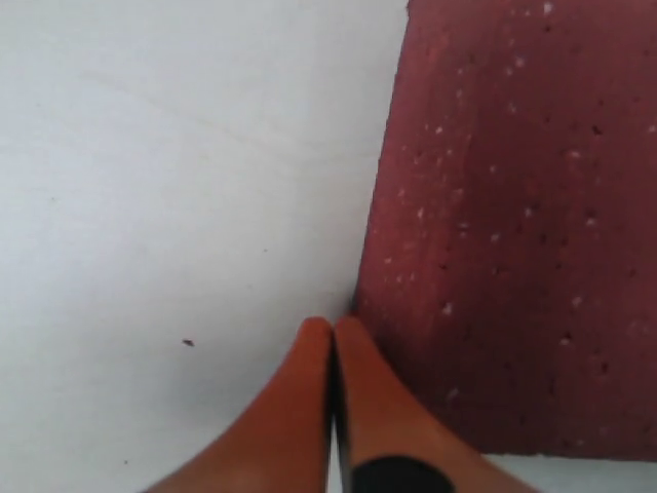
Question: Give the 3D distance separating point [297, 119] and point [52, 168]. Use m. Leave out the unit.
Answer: 0.063

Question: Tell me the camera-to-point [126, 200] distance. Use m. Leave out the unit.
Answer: 0.131

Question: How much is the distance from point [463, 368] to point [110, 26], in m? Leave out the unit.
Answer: 0.113

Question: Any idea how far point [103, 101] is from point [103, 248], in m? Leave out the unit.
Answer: 0.037

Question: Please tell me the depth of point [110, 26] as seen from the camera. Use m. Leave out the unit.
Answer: 0.125

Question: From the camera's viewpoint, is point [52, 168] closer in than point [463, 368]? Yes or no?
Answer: No

